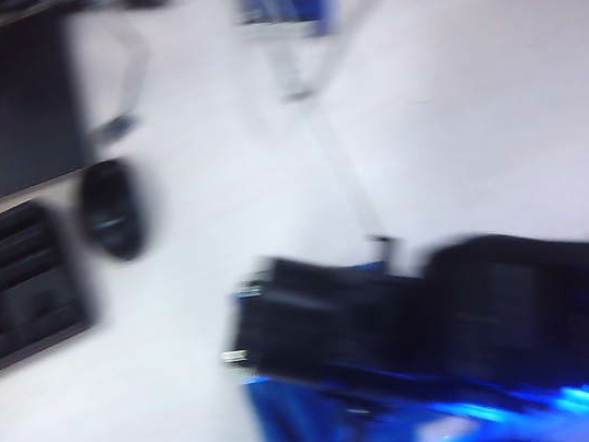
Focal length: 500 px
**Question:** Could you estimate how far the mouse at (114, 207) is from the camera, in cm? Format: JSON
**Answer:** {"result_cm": 47}

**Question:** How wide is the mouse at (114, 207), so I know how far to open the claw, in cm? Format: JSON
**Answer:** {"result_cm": 6}

